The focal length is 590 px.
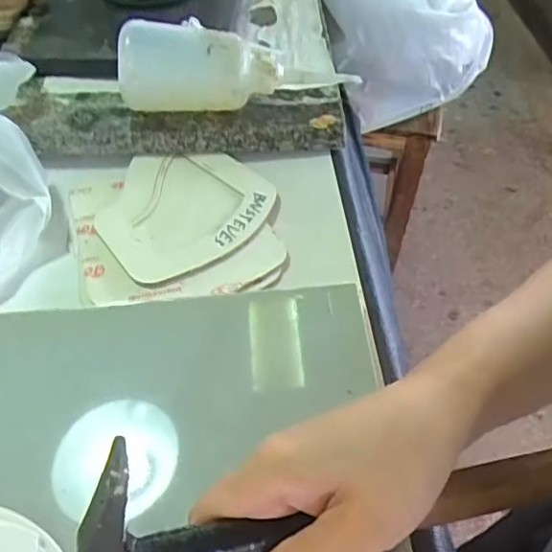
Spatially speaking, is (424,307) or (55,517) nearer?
(55,517)

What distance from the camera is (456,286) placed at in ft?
4.327

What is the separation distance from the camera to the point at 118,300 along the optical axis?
0.378 meters

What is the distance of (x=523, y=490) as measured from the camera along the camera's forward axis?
10.43 inches

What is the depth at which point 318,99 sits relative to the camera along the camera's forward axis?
495mm

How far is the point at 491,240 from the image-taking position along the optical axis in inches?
55.83

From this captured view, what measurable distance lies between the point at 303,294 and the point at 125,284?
0.392 feet

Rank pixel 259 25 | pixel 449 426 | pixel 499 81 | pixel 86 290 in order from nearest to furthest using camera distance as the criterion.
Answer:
pixel 449 426, pixel 86 290, pixel 259 25, pixel 499 81

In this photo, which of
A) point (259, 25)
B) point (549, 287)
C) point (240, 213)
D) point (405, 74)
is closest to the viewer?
point (549, 287)

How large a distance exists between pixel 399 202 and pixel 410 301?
0.335 m

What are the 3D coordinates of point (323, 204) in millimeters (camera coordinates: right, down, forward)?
(36, -54, 446)

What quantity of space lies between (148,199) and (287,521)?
27.9 cm

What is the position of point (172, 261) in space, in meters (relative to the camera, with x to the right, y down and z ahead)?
(-0.070, -0.010, 0.396)

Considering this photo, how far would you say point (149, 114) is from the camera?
47.0cm

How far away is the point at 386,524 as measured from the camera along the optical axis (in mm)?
216

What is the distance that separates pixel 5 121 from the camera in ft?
1.343

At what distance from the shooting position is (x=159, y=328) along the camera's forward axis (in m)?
0.335

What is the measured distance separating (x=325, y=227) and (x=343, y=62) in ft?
1.661

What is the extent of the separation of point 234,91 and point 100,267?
168 mm

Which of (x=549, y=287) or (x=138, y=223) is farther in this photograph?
(x=138, y=223)

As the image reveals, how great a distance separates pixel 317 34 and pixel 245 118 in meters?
0.165

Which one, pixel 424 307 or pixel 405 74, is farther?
pixel 424 307

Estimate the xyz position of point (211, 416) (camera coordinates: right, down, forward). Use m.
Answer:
(-0.034, 0.073, 0.305)
